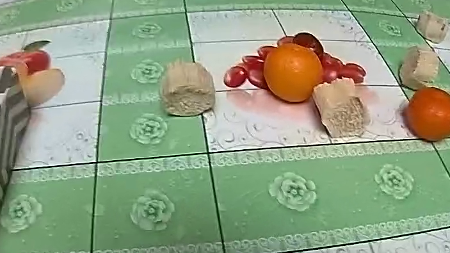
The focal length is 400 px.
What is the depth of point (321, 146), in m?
0.209
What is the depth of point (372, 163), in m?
0.202
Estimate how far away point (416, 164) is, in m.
0.203
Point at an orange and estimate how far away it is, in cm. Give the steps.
Location: (292, 68)
Opposite edges: (268, 52), (313, 89)
Apparent size = √((313 − 268)² + (89 − 52)²) = 58 px
Actual size ≈ 3.2 cm
Distance from the camera = focal length × actual size / apparent size = 400 × 3.2 / 58 = 22.1 cm
